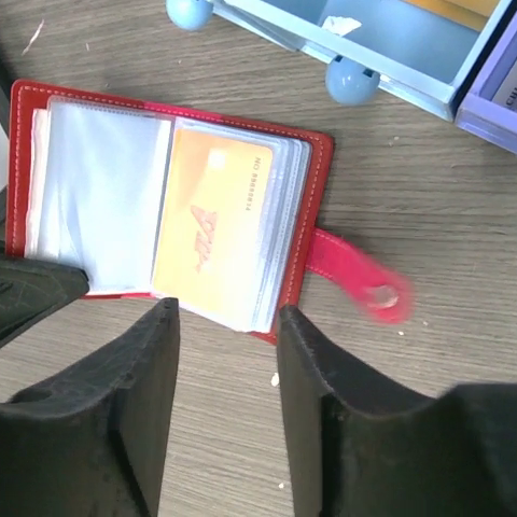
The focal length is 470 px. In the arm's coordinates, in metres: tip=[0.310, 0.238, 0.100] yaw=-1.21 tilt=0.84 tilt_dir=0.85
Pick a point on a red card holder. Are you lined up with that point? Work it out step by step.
Red card holder: at (323, 255)
Where the gripper would land if lowered straight down: (309, 270)
Offset right in the image ~ 0.006 m
Offset up in the image ~ 0.007 m
Image right, in the arm's axes = (cos(yaw), sin(yaw)) = (cos(-1.21), sin(-1.21)) = (0.353, -0.936)
Image up, in the arm's axes = (-sin(yaw), cos(yaw)) = (0.936, 0.353)
Move = offset right * image right + offset up * image up = 0.006 * (0.353, -0.936) + 0.007 * (0.936, 0.353) = (0.009, -0.003) m
Goal = tip + move = (0.310, 0.238) + (0.009, -0.003) = (0.319, 0.235) m
Length of the move = sqrt(0.009**2 + (-0.003)**2) = 0.009 m
Lined up (within 0.02 m)? 0.009 < 0.02, so yes
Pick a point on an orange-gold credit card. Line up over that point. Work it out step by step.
Orange-gold credit card: at (219, 164)
Where the gripper would land if lowered straight down: (309, 270)
Offset right in the image ~ -0.041 m
Offset up in the image ~ 0.048 m
Image right, in the arm's axes = (cos(yaw), sin(yaw)) = (cos(-1.21), sin(-1.21)) = (0.353, -0.936)
Image up, in the arm's axes = (-sin(yaw), cos(yaw)) = (0.936, 0.353)
Move = offset right * image right + offset up * image up = -0.041 * (0.353, -0.936) + 0.048 * (0.936, 0.353) = (0.030, 0.055) m
Goal = tip + move = (0.310, 0.238) + (0.030, 0.055) = (0.340, 0.293) m
Length of the move = sqrt(0.030**2 + 0.055**2) = 0.063 m
Lined up before moving (within 0.02 m)? 0.063 >= 0.02, so no
